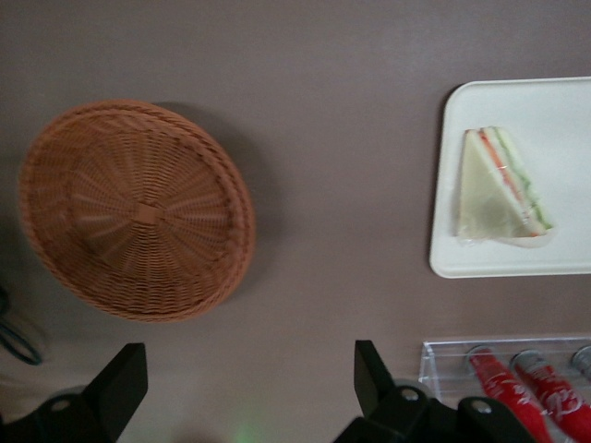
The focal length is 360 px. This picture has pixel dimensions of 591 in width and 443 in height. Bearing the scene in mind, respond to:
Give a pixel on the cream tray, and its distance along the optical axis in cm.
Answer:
(554,111), 44.2 cm

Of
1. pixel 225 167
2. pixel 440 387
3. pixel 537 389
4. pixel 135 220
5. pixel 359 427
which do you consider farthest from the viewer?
pixel 440 387

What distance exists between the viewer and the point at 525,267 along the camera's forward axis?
20.45 inches

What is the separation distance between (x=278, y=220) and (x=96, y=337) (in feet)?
1.18

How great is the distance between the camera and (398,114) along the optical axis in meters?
0.45

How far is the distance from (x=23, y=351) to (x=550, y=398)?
2.668 ft

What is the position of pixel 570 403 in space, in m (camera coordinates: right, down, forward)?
(0.375, 0.245, 0.493)

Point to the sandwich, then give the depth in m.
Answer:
[499, 190], 0.408 m

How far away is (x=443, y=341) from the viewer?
56.9cm

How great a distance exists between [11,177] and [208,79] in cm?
30.2

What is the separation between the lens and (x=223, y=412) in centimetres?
62.7

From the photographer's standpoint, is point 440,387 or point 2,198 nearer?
point 2,198

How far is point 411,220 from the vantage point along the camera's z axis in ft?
1.63

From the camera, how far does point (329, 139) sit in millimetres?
457

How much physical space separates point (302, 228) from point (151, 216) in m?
0.20

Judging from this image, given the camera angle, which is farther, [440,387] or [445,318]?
[440,387]

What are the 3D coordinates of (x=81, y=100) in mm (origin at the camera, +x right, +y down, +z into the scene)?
(-269, -157, 442)

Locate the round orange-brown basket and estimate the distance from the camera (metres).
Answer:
(139,208), 0.476 metres

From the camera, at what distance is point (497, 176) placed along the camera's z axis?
0.41 metres

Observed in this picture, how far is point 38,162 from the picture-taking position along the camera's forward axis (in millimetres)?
424
